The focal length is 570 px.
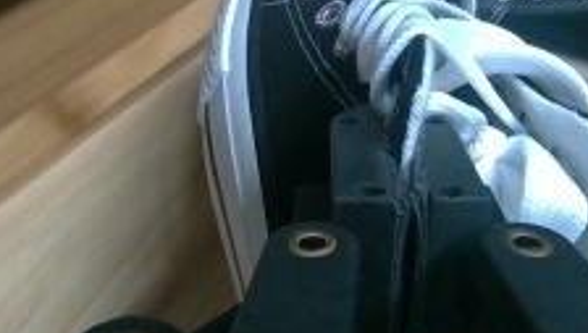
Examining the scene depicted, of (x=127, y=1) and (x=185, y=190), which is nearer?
(x=185, y=190)

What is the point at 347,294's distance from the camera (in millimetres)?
65

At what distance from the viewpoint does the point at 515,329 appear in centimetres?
6.3

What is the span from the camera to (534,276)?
0.07 meters

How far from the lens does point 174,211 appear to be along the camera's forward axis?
0.748 ft

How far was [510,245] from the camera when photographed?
72 mm

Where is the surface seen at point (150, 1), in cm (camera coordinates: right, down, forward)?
(-7.0, -8.2, 28.4)

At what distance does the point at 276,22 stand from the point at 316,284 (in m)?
0.10

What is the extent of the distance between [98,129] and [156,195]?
0.131 ft

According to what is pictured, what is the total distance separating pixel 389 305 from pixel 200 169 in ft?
0.55

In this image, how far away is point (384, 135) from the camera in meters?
0.10

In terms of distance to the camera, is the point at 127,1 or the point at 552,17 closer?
the point at 552,17

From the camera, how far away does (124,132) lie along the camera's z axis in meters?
0.25

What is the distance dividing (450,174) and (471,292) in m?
0.02

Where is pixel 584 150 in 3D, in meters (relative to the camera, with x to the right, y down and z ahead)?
(0.061, -0.003, 0.115)

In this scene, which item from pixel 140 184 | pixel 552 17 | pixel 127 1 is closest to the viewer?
pixel 140 184

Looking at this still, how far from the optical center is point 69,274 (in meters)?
0.21

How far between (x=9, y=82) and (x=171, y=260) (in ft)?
0.35

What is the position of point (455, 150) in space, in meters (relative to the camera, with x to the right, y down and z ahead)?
(0.027, -0.003, 0.095)

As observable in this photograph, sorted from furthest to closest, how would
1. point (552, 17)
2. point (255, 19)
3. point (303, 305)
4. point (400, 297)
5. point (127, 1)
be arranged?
point (127, 1), point (552, 17), point (255, 19), point (400, 297), point (303, 305)

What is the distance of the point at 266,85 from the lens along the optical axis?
5.50 inches

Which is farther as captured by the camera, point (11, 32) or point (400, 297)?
point (11, 32)

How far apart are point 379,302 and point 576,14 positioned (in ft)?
0.74
